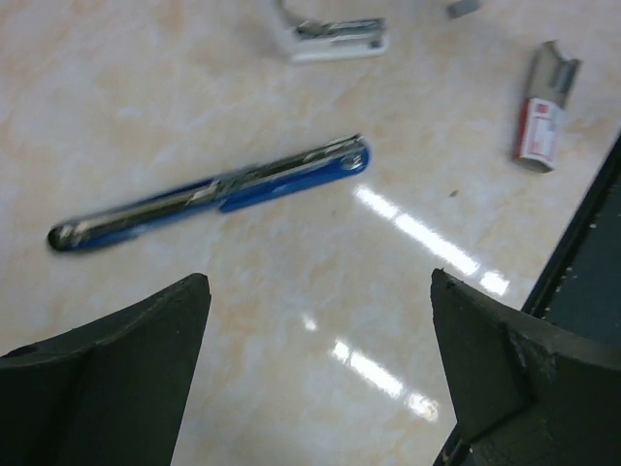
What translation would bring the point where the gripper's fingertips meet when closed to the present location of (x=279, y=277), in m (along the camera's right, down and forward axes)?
(-0.033, 0.020, 0.193)

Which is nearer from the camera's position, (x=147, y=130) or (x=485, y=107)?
(x=147, y=130)

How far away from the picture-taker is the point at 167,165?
35.3 centimetres

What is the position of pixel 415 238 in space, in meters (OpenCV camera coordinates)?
(0.095, 0.004, 0.360)

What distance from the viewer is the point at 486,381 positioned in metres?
0.097

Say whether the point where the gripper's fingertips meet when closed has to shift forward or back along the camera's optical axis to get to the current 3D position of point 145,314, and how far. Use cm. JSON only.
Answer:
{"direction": "back", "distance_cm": 4.8}

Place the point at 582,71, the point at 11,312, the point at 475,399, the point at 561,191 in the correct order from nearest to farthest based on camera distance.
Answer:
the point at 475,399 < the point at 11,312 < the point at 561,191 < the point at 582,71

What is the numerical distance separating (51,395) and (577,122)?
1.597ft

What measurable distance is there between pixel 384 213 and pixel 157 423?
290 mm

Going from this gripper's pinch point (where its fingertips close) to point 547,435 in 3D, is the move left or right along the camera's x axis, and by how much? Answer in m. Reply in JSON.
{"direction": "right", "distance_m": 0.043}

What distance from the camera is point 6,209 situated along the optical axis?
33.4 centimetres

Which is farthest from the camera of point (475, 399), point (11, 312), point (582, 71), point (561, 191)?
point (582, 71)

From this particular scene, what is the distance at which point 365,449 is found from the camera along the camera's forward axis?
1.056 feet

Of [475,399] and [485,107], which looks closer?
[475,399]

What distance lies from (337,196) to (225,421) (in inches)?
8.68

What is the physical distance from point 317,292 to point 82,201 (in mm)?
228

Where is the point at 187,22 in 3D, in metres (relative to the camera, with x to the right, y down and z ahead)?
(-0.130, -0.214, 0.382)

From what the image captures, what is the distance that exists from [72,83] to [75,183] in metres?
0.101

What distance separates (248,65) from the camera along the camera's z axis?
1.244 ft

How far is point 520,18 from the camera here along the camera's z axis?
0.416 metres

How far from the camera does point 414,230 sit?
1.185 feet

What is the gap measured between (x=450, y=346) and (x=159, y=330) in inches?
3.54

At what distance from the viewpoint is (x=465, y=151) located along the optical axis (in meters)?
0.381

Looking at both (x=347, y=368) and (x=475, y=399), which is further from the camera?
(x=347, y=368)

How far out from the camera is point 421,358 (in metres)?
0.340

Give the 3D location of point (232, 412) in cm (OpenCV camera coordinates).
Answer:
(-7.0, 15.1, 31.8)

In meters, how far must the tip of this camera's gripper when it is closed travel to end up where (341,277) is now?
0.200
